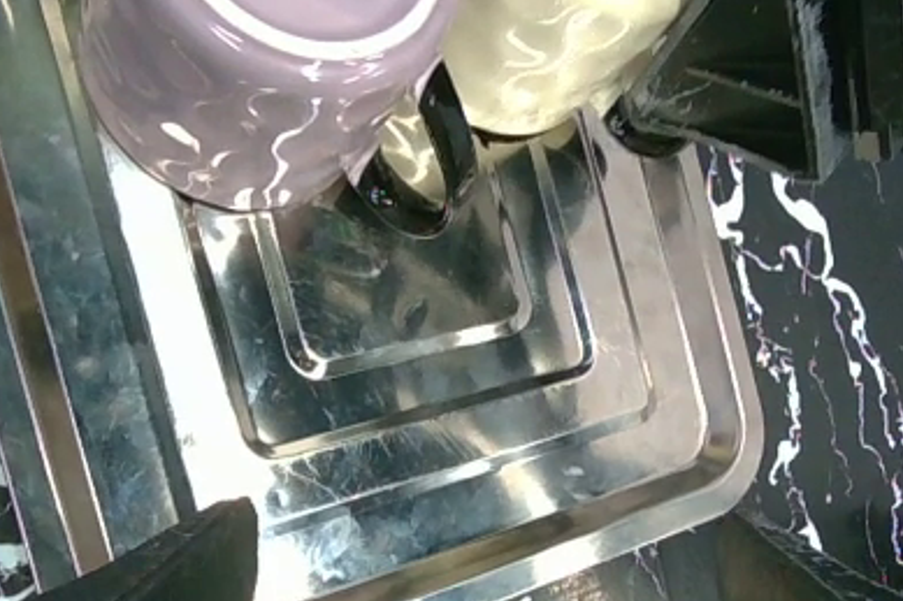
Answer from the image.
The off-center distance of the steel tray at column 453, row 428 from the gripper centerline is 0.015 m to the left.
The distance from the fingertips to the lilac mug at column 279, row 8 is 0.131 m.
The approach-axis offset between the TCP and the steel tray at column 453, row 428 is 0.112 m.
